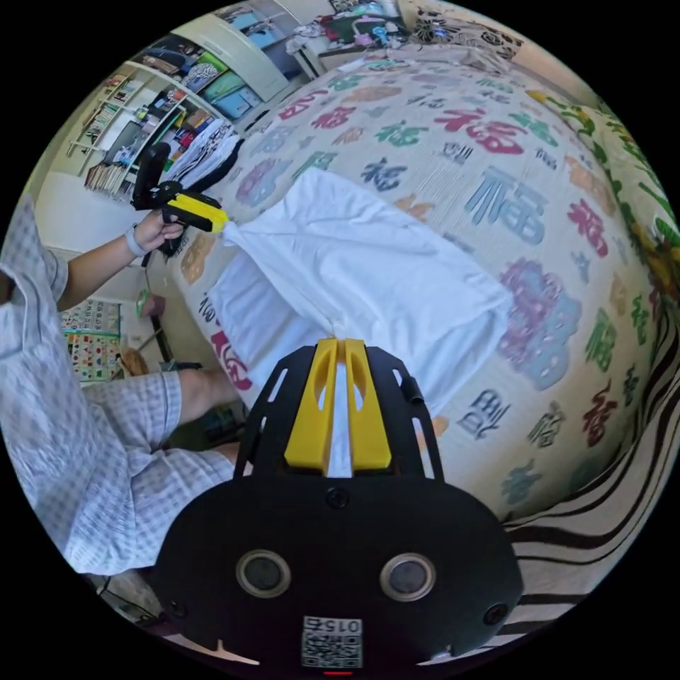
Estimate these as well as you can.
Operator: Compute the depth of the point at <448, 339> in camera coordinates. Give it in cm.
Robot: 23.3
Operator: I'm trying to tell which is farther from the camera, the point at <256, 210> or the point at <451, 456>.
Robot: point at <256, 210>
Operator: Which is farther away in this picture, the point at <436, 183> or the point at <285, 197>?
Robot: point at <285, 197>
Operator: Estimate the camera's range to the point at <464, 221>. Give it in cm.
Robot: 22.0
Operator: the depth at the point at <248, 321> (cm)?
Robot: 36.2
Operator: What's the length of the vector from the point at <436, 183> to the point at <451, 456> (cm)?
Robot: 41.5
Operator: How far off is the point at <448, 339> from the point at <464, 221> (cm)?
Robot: 17.7
